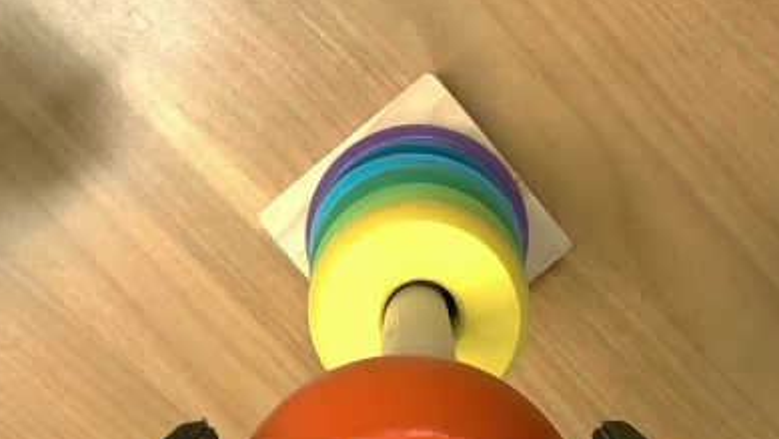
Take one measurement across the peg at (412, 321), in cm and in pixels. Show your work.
True span ~ 1.4 cm
Edge pixels: (383, 321), (451, 321)
Span in the image = 451 - 383 = 68 px
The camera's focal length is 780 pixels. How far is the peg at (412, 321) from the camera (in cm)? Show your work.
Depth = focal length * true span / span in the image = 780 * 1.4 / 68 = 16.1 cm
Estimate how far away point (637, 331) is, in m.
0.311
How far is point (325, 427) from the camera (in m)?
0.087
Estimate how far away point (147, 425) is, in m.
0.313
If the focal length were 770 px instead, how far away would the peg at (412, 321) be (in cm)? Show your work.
Depth = focal length * true span / span in the image = 770 * 1.4 / 68 = 15.9 cm
